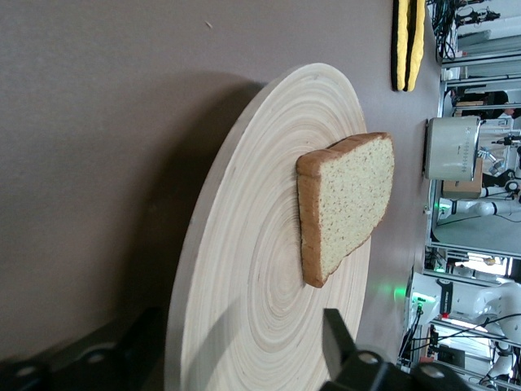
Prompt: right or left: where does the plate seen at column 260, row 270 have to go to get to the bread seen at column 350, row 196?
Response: Right.

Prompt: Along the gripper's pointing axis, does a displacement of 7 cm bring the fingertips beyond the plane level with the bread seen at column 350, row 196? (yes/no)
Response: No.

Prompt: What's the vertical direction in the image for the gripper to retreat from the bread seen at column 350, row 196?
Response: Down.

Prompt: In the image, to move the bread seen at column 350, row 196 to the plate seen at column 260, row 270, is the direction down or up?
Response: Down.

